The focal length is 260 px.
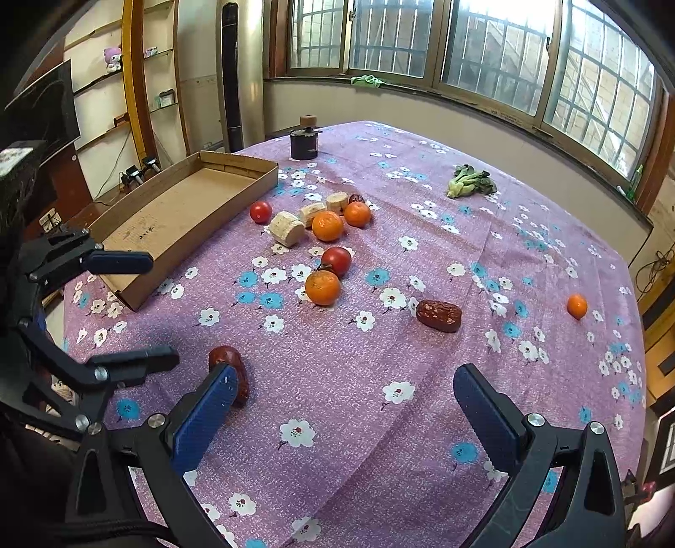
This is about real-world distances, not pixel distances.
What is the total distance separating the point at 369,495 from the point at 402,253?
0.821 ft

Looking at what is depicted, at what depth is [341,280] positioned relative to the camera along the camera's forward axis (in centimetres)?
26.4

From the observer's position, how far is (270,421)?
0.169m

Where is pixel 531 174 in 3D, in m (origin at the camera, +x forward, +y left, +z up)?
(0.915, -0.901, 0.558)

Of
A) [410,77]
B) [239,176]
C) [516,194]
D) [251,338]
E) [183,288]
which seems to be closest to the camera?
[251,338]

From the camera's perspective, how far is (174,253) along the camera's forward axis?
0.801ft

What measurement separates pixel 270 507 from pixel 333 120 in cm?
189.1

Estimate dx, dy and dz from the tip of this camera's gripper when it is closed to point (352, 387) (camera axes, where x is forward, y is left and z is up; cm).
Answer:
(6.3, -0.5, -3.9)

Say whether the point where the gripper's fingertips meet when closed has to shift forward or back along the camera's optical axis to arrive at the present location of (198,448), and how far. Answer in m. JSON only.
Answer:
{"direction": "back", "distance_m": 0.063}

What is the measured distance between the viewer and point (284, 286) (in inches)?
10.02

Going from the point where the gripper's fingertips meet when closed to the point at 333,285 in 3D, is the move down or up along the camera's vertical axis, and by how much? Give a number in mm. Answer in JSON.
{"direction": "up", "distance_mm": 41}

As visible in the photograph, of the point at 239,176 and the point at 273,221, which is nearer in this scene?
the point at 273,221

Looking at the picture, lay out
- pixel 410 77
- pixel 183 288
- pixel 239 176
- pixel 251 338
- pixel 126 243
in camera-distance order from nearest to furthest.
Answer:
1. pixel 251 338
2. pixel 183 288
3. pixel 126 243
4. pixel 239 176
5. pixel 410 77

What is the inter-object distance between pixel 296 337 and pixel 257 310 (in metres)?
0.047

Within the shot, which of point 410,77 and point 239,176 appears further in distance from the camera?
point 410,77

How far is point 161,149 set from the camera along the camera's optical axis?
147.6 cm

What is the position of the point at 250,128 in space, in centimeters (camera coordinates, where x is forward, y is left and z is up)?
(165.0, 73.3, 126.2)

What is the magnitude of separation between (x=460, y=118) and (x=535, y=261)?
3.647 feet

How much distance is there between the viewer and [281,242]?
11.25 inches

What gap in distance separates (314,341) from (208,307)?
0.111m

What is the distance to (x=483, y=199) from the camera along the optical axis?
1.383 feet

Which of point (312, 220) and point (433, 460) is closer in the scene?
point (433, 460)

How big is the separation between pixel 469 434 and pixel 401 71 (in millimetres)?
1819

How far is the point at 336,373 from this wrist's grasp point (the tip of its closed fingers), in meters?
0.076

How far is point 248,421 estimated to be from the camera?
0.546ft

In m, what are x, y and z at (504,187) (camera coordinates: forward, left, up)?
(0.482, -0.370, 0.237)

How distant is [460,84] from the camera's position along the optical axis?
1.004 meters
